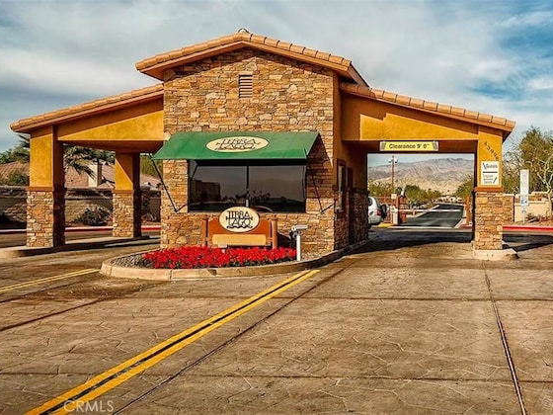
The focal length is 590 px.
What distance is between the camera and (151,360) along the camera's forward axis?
20.8 feet

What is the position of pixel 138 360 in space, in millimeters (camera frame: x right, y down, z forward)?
(-1459, 1617, 6334)

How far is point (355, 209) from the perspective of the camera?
21116 millimetres

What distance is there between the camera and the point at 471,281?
476 inches

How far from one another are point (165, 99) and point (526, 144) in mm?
43963

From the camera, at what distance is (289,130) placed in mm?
17105

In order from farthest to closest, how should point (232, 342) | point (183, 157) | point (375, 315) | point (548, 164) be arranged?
point (548, 164) → point (183, 157) → point (375, 315) → point (232, 342)

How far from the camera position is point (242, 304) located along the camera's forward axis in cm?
953

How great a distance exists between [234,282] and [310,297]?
2.50 meters

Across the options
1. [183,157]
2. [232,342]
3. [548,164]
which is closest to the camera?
[232,342]

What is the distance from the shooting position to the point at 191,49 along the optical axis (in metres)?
17.0

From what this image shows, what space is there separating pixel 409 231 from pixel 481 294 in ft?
67.1

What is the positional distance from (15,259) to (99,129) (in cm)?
468

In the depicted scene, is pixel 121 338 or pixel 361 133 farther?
pixel 361 133

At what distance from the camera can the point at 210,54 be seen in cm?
1720

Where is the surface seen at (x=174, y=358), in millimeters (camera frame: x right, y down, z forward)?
(-1097, 1617, 6408)

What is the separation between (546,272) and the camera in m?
13.4

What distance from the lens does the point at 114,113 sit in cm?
1888

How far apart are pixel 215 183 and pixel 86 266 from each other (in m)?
4.42

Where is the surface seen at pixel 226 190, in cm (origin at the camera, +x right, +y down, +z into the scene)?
(-147, -51, 1763)

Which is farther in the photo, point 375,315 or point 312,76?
point 312,76

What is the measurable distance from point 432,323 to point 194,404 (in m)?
4.13
